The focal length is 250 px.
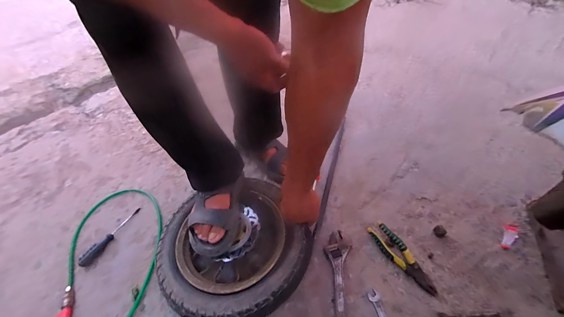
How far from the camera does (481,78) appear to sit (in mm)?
1138

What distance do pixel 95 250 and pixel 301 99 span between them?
736 mm

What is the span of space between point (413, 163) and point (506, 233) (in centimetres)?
29.7

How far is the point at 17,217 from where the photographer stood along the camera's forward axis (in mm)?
789

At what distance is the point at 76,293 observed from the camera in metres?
0.623

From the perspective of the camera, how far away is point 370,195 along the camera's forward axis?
2.540 ft

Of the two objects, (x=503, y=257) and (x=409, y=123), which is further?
(x=409, y=123)

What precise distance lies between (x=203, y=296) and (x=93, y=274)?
35.1cm

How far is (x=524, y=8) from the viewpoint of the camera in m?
1.788

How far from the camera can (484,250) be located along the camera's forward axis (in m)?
0.623

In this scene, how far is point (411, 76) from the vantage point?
47.94 inches

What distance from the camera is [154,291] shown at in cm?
61.3

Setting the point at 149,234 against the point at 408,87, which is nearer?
the point at 149,234

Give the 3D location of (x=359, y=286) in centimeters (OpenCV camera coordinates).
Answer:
(18.4, 30.7, 59.6)

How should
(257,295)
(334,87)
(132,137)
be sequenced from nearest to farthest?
(334,87) → (257,295) → (132,137)

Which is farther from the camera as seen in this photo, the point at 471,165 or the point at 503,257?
the point at 471,165

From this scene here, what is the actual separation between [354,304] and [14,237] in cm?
96.6

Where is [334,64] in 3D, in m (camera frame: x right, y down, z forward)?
(0.058, -0.104, 0.275)

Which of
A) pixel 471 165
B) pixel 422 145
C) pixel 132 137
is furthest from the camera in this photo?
pixel 132 137

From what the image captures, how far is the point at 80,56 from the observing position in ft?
5.115

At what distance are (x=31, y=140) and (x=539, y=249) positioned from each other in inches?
71.28

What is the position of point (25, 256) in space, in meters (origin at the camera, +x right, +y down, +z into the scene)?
(-0.708, 0.270, 0.689)

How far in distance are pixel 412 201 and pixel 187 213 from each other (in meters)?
0.660
